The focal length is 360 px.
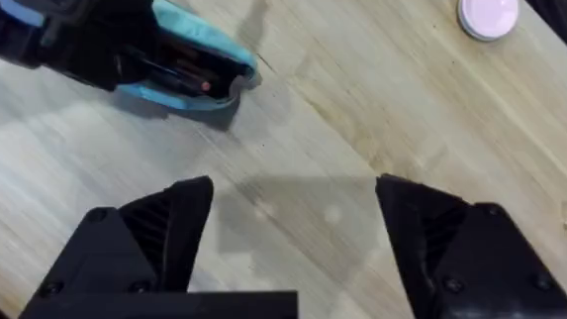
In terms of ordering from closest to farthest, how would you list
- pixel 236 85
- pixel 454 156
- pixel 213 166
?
1. pixel 236 85
2. pixel 213 166
3. pixel 454 156

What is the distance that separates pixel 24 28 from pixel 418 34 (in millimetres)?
419

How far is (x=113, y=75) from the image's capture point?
0.283 metres

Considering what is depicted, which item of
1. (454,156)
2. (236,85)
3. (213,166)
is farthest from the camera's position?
(454,156)

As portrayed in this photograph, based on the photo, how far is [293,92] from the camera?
17.58 inches

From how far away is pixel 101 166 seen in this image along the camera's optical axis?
42.2cm

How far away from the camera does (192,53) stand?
35.6 centimetres

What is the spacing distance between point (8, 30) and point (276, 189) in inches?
11.55

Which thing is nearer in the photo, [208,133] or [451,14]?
[208,133]

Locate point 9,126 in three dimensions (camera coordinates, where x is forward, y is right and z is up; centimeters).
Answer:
(41.3, -30.7, 3.7)

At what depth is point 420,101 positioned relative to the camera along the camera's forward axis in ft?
1.519

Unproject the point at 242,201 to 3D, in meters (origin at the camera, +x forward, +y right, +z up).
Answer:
(0.437, -0.049, -0.051)

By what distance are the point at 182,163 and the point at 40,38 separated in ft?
0.721

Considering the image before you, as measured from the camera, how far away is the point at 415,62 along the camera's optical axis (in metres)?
0.464

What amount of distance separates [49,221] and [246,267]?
22.9 centimetres

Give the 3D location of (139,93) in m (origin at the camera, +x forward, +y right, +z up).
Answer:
(0.348, -0.137, 0.063)

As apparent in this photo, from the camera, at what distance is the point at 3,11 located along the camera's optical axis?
0.220 m

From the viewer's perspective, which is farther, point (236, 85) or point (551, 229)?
point (551, 229)

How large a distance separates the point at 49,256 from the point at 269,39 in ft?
1.172

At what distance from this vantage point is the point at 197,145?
0.433 metres

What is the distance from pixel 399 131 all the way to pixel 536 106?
0.198m

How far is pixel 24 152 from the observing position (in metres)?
0.414
